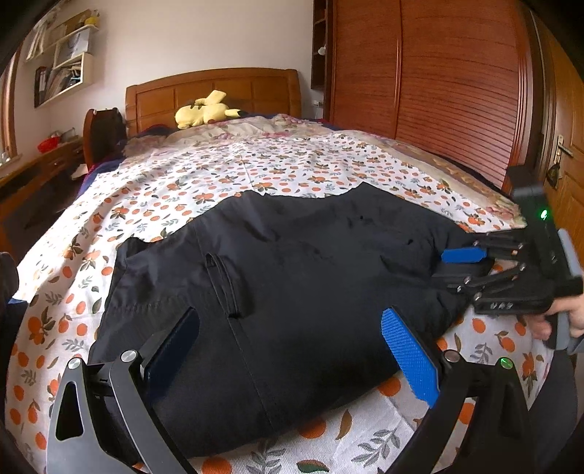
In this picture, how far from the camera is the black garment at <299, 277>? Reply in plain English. Along the camera's viewing axis, the black garment at <299, 277> is 20.9 centimetres out.
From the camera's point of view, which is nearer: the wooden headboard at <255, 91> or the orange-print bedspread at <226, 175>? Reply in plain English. Of the orange-print bedspread at <226, 175> and the wooden headboard at <255, 91>, the one nearer the lens is the orange-print bedspread.
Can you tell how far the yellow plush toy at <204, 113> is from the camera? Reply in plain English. The z-distance from the camera to the yellow plush toy at <204, 113> is 132.1 centimetres.
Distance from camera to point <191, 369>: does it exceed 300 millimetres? nope
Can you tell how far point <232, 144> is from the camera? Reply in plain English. From where the picture was taken, point <232, 144> is about 94.1 centimetres away.
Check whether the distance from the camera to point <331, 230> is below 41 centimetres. yep
